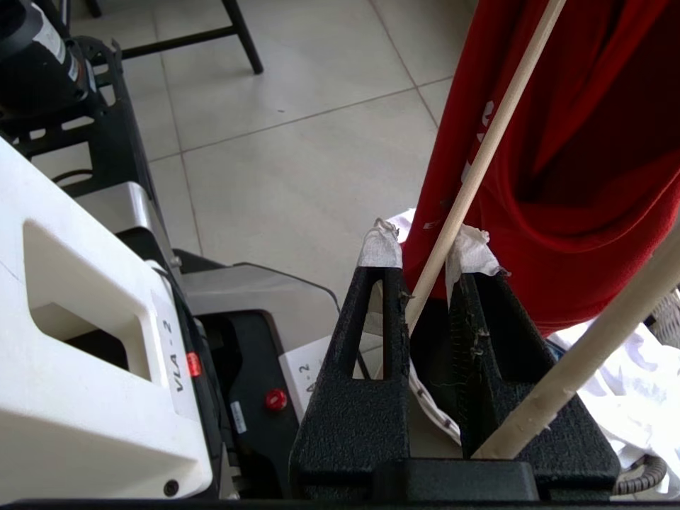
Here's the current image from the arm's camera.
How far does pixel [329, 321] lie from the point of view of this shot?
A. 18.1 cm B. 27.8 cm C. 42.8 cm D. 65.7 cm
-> D
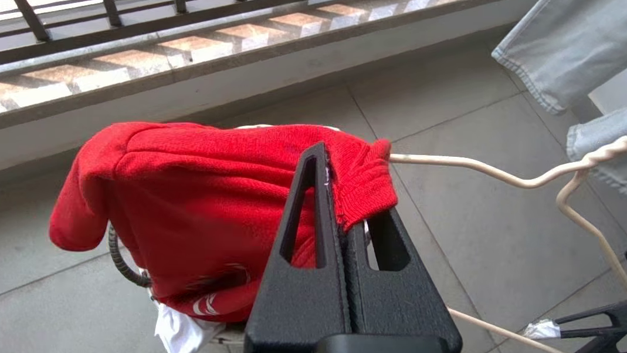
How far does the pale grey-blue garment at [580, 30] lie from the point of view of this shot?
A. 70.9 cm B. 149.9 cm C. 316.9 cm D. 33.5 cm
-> A
